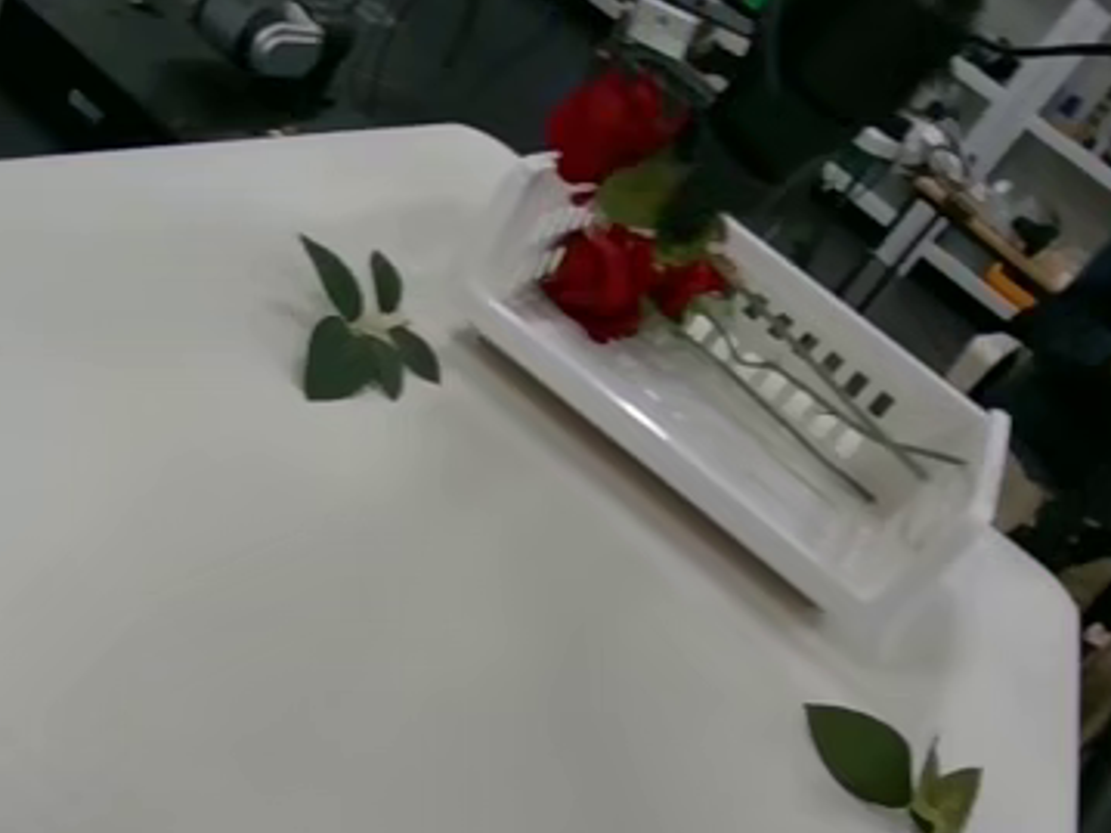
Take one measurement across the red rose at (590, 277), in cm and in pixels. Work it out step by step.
Actual size ≈ 6.9 cm
Edge pixels: (556, 267), (645, 294)
Size in the image = sqrt((645 - 556)^2 + (294 - 267)^2) = 93 px
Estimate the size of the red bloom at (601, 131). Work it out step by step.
Actual size ≈ 6.7 cm
Edge pixels: (561, 158), (662, 91)
Size in the image = sqrt((662 - 561)^2 + (158 - 91)^2) = 121 px
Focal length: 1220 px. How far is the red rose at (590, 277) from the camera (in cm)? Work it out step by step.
Distance from the camera = focal length * actual size / size in the image = 1220 * 6.9 / 93 = 90.5 cm
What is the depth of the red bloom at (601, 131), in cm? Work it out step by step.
Distance from the camera = focal length * actual size / size in the image = 1220 * 6.7 / 121 = 67.6 cm
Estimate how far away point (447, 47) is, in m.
4.248
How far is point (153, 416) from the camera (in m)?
0.581
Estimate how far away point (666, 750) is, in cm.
59.4
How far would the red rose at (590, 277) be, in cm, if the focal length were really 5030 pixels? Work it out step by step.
Distance from the camera = focal length * actual size / size in the image = 5030 * 6.9 / 93 = 373.2 cm
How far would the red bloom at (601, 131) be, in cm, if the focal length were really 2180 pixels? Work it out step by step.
Distance from the camera = focal length * actual size / size in the image = 2180 * 6.7 / 121 = 120.7 cm
